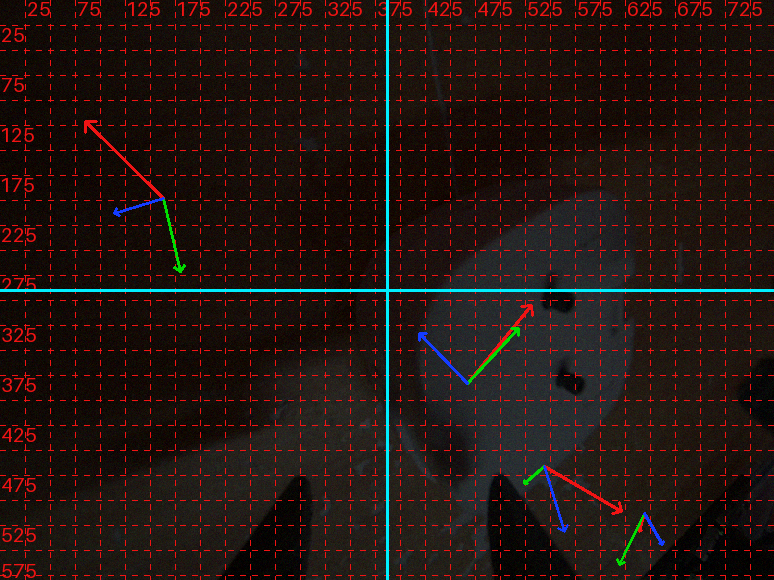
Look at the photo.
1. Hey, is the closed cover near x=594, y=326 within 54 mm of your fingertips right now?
No
